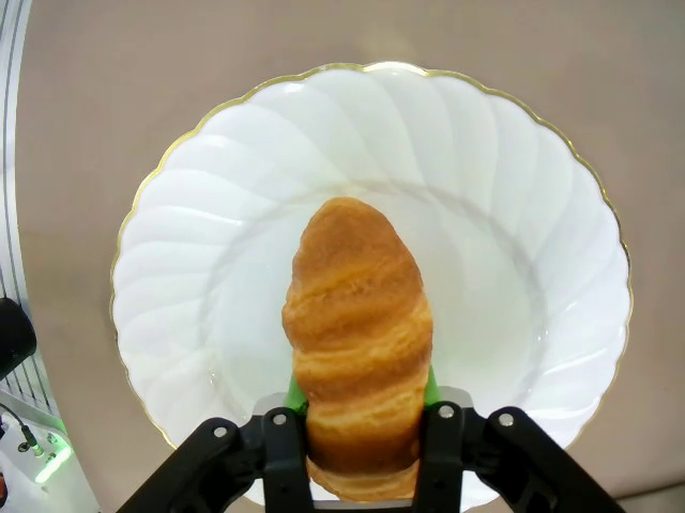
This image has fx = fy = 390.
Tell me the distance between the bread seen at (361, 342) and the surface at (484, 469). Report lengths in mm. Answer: Looks like 51 mm.
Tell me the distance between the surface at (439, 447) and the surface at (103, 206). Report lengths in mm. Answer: Looks like 155 mm.
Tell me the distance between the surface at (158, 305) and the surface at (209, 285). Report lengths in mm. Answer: Looks like 25 mm.
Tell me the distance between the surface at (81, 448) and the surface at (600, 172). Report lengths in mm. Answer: Looks like 334 mm.
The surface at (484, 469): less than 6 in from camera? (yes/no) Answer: yes
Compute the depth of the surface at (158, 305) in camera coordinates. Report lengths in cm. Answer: Approximately 14.3 cm.
